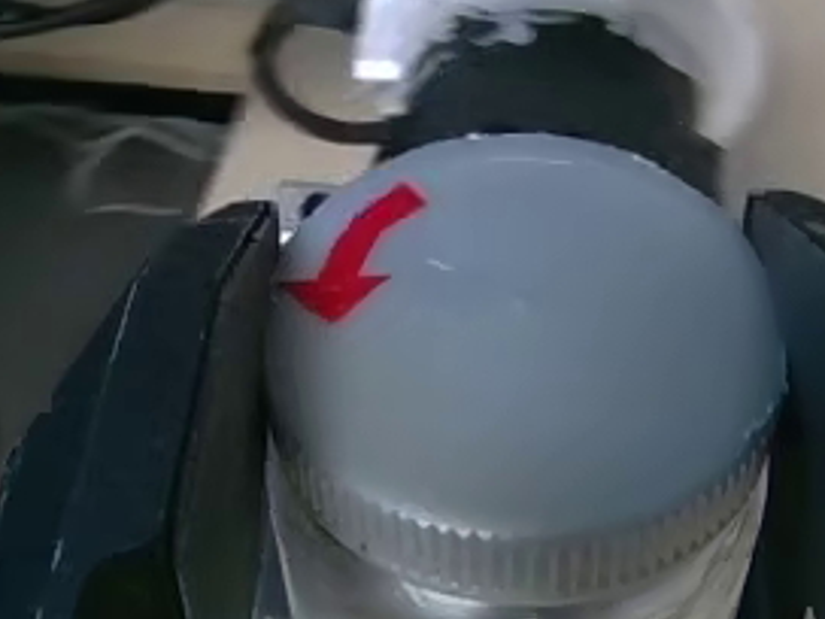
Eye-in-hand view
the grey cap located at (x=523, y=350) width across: 0.051 m
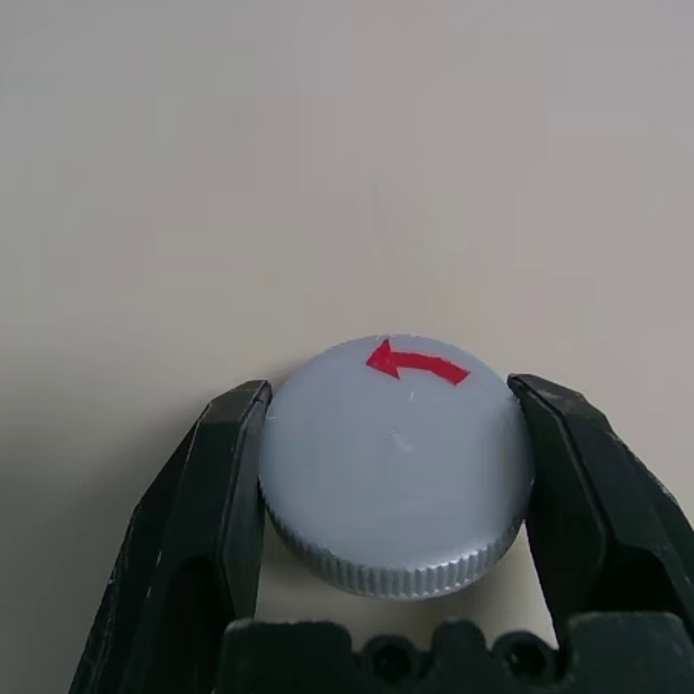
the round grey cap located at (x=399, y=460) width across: 0.046 m
